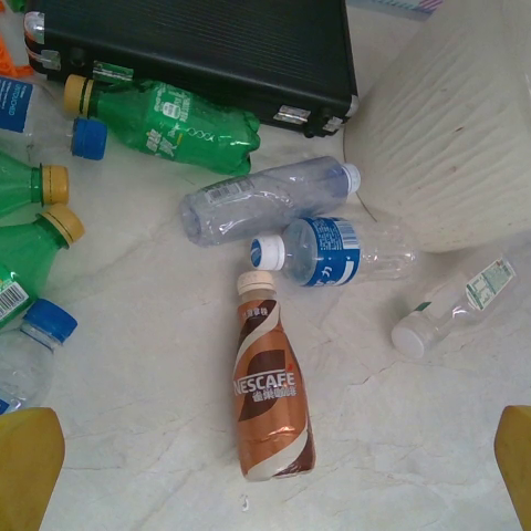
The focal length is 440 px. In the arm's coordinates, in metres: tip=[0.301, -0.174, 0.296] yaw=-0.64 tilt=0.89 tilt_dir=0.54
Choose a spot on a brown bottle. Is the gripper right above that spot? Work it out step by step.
Brown bottle: pixel (274, 434)
Going straight down, the gripper lands at: (120, 426)
Offset right in the picture ≈ 0.101 m
Offset up in the picture ≈ -0.005 m
Picture right, in the arm's axes = (cos(yaw), sin(yaw)) = (cos(-0.64), sin(-0.64)) = (0.802, -0.597)
Picture up, in the arm's axes = (-sin(yaw), cos(yaw)) = (0.597, 0.802)
Move = offset right × picture right + offset up × picture up = 0.101 × (0.802, -0.597) + (-0.005) × (0.597, 0.802) = (0.078, -0.064) m
Target = tip + move = (0.301, -0.174) + (0.078, -0.064) = (0.379, -0.238) m
Length of the move = √(0.078² + (-0.064)²) = 0.101 m
Lined up (within 0.02 m)? 0.101 ≥ 0.02, so no
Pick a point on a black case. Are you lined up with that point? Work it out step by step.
Black case: pixel (270, 58)
Going straight down, the gripper lands at: (120, 426)
Offset right in the picture ≈ 0.087 m
Offset up in the picture ≈ 0.320 m
Picture right, in the arm's axes = (cos(yaw), sin(yaw)) = (cos(-0.64), sin(-0.64)) = (0.802, -0.597)
Picture up, in the arm's axes = (-sin(yaw), cos(yaw)) = (0.597, 0.802)
Move = offset right × picture right + offset up × picture up = 0.087 × (0.802, -0.597) + 0.320 × (0.597, 0.802) = (0.261, 0.205) m
Target = tip + move = (0.301, -0.174) + (0.261, 0.205) = (0.562, 0.031) m
Length of the move = √(0.261² + 0.205²) = 0.332 m
Lined up (within 0.02 m)? 0.332 ≥ 0.02, so no
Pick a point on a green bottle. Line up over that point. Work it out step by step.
Green bottle: pixel (162, 121)
Going straight down, the gripper lands at: (120, 426)
Offset right in the picture ≈ -0.002 m
Offset up in the picture ≈ 0.230 m
Picture right, in the arm's axes = (cos(yaw), sin(yaw)) = (cos(-0.64), sin(-0.64)) = (0.802, -0.597)
Picture up, in the arm's axes = (-sin(yaw), cos(yaw)) = (0.597, 0.802)
Move = offset right × picture right + offset up × picture up = -0.002 × (0.802, -0.597) + 0.230 × (0.597, 0.802) = (0.136, 0.186) m
Target = tip + move = (0.301, -0.174) + (0.136, 0.186) = (0.437, 0.012) m
Length of the move = √(0.136² + 0.186²) = 0.230 m
Lined up already (within 0.02 m)? 0.230 ≥ 0.02, so no
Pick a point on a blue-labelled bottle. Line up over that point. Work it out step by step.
Blue-labelled bottle: pixel (319, 251)
Going straight down, the gripper lands at: (120, 426)
Offset right in the picture ≈ 0.138 m
Offset up in the picture ≈ 0.140 m
Picture right, in the arm's axes = (cos(yaw), sin(yaw)) = (cos(-0.64), sin(-0.64)) = (0.802, -0.597)
Picture up, in the arm's axes = (-sin(yaw), cos(yaw)) = (0.597, 0.802)
Move = offset right × picture right + offset up × picture up = 0.138 × (0.802, -0.597) + 0.140 × (0.597, 0.802) = (0.194, 0.030) m
Target = tip + move = (0.301, -0.174) + (0.194, 0.030) = (0.495, -0.144) m
Length of the move = √(0.194² + 0.030²) = 0.196 m
Lined up already (within 0.02 m)? 0.196 ≥ 0.02, so no
